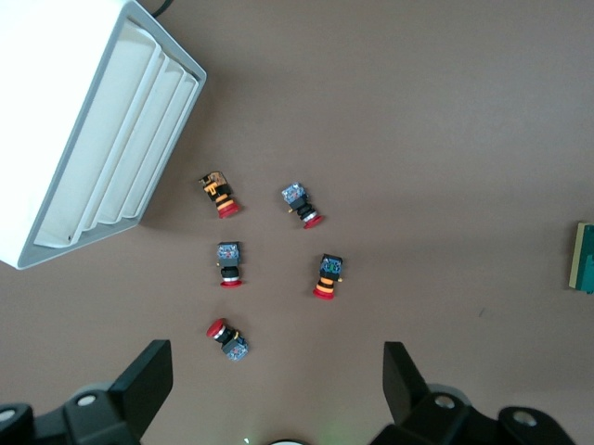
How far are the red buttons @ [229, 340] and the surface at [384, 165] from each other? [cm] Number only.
41.9
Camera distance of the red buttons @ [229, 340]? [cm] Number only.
65.5
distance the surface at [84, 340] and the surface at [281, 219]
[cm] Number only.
43.7
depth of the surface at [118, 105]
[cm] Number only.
37.6
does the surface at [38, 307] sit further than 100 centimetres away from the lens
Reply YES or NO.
NO
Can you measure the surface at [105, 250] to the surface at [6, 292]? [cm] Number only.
20.3
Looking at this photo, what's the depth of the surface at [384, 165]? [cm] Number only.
62.3
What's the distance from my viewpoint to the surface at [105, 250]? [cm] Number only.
64.1
